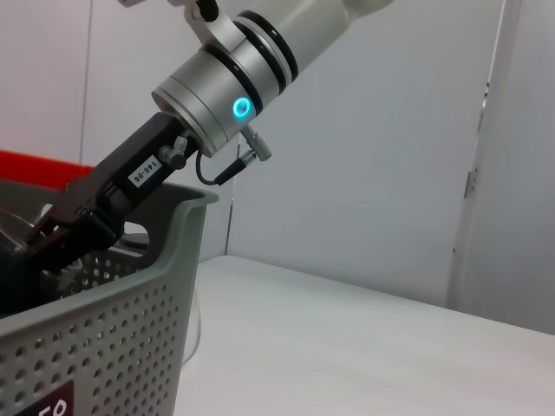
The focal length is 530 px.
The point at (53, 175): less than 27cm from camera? no
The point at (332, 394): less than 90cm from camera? yes
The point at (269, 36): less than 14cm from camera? no
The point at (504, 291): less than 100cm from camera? yes
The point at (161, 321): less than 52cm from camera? yes
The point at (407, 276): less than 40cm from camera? no
